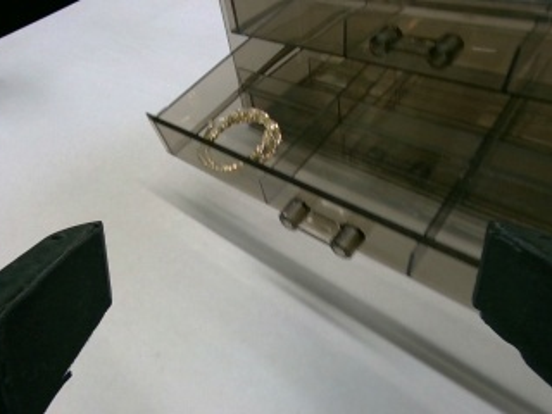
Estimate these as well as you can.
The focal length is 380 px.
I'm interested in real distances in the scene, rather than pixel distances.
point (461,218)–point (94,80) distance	352 mm
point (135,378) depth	167 mm
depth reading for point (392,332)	168 mm
